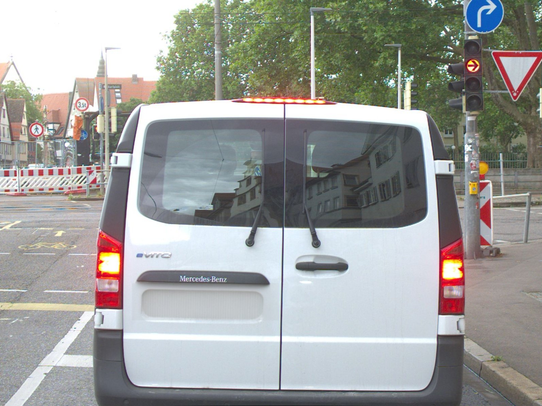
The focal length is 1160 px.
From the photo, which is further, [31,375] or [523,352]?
[523,352]

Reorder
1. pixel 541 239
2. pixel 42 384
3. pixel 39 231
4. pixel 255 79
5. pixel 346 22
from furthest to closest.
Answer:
pixel 255 79
pixel 346 22
pixel 39 231
pixel 541 239
pixel 42 384

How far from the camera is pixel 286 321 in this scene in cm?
516

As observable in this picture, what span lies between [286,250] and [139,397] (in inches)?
36.1

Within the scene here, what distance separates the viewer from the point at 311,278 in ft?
16.9

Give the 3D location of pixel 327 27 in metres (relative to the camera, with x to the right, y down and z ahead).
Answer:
(2.37, -7.38, 49.03)

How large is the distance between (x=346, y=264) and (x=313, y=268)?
0.49ft

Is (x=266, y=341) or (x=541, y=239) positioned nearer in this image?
(x=266, y=341)

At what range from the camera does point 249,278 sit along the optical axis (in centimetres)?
514

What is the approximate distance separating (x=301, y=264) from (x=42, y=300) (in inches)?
353

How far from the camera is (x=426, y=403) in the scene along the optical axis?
523 cm

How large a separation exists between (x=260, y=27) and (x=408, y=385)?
44547mm

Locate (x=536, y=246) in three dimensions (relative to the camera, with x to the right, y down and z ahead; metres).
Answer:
(5.41, 0.88, 23.71)

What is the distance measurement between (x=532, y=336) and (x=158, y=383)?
6.36 meters

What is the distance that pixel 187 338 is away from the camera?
16.8 feet

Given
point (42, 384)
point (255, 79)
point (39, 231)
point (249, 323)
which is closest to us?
point (249, 323)

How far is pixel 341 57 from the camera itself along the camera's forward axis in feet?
166

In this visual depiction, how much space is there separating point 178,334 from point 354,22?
120 ft

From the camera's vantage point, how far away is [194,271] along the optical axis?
5.13m

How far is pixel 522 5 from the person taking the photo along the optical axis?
43.9m

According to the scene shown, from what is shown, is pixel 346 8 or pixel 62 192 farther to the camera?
pixel 346 8

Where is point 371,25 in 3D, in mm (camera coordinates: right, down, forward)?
(3585, -6317, 41604)

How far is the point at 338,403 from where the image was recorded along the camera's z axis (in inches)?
204
